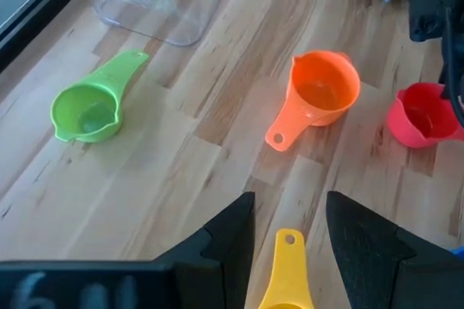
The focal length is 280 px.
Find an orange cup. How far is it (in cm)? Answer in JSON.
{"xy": [323, 89], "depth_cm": 38.2}
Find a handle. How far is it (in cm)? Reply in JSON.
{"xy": [287, 292], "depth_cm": 25.5}
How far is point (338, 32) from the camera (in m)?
0.428
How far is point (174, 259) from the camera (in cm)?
5.7
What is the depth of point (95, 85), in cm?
30.5
